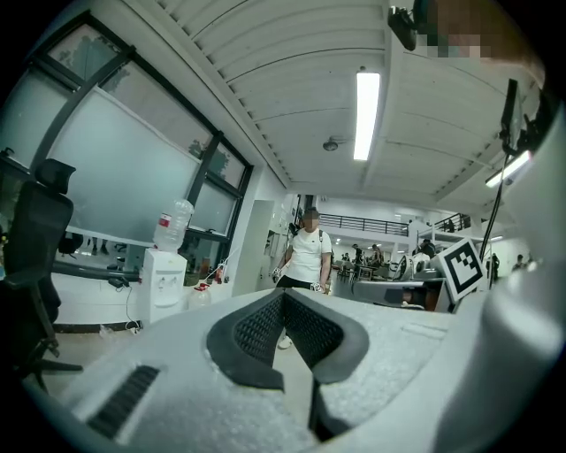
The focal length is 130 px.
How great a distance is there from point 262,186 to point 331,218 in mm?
6416

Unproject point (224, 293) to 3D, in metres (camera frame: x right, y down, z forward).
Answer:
(-0.897, 1.118, 1.848)

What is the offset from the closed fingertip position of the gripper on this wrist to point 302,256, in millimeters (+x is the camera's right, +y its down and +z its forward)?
(234, 341, 1386)

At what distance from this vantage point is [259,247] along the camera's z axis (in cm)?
204.9

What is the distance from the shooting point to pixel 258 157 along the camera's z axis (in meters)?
2.293

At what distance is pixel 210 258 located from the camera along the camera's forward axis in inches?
81.84

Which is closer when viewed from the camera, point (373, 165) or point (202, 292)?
point (202, 292)

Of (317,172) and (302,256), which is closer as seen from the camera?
(302,256)

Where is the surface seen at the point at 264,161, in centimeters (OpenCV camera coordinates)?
(-33.1, -118.6, 248.2)

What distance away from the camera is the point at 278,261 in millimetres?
2529

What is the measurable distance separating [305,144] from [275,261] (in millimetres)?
2165

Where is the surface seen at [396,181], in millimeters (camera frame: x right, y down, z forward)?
(2421, -845, 2247)

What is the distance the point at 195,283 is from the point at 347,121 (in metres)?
2.960

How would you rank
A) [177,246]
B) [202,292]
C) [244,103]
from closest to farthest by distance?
[177,246], [202,292], [244,103]

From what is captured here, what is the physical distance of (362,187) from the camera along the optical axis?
275.0 cm

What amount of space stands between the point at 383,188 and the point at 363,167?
2.961 ft

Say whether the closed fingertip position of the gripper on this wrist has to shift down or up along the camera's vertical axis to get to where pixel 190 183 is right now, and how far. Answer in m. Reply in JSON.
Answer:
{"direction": "up", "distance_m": 0.559}

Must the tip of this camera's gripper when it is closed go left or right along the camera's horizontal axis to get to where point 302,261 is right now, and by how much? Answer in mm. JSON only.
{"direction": "right", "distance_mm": 224}

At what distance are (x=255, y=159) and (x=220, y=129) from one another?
0.841 m

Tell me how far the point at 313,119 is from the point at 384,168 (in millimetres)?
1614

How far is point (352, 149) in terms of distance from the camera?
1.899 metres

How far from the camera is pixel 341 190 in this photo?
117.97 inches

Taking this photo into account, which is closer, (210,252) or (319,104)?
(319,104)

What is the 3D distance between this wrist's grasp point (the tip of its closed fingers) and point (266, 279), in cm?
228.4

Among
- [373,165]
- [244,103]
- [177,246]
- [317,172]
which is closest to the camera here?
[177,246]

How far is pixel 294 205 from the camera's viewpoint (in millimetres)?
4356

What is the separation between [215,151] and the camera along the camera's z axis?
1.808m
